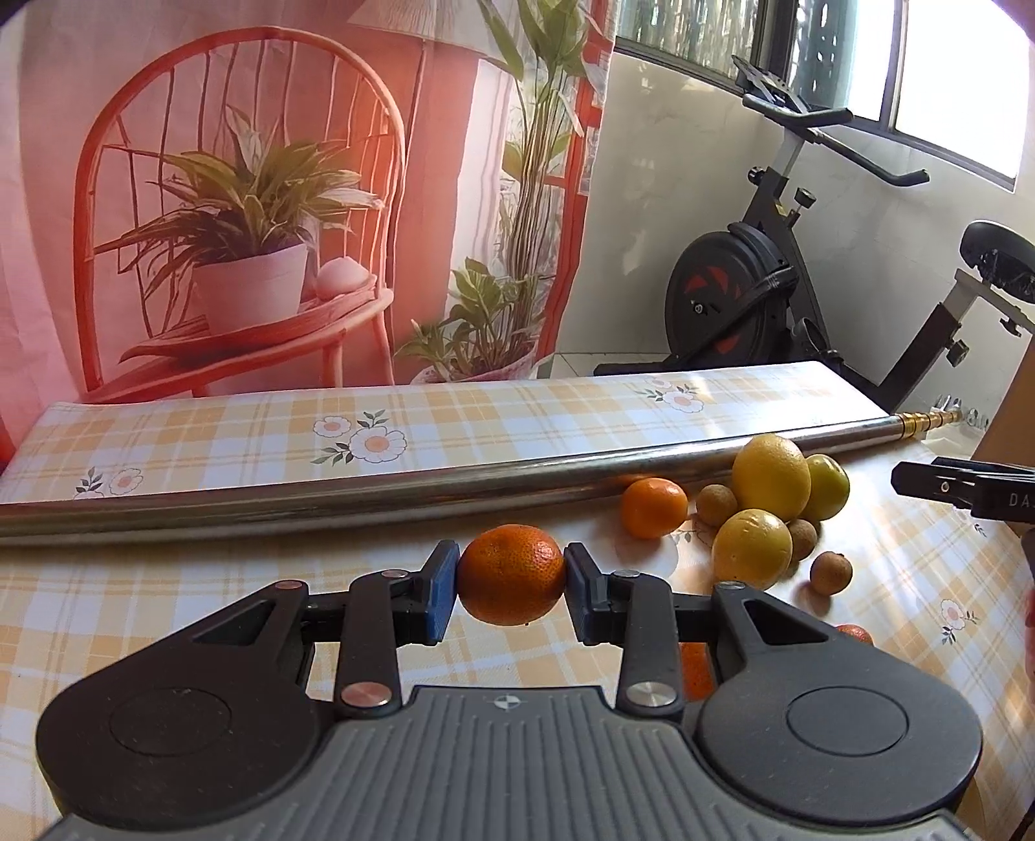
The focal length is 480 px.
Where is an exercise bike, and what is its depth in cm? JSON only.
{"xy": [742, 302], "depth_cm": 107.5}
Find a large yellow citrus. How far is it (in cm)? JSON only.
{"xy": [770, 477], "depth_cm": 26.4}
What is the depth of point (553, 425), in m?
0.356
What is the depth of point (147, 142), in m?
0.275
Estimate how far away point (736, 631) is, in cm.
7.5
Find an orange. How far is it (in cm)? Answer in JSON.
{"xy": [512, 567], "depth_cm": 13.1}
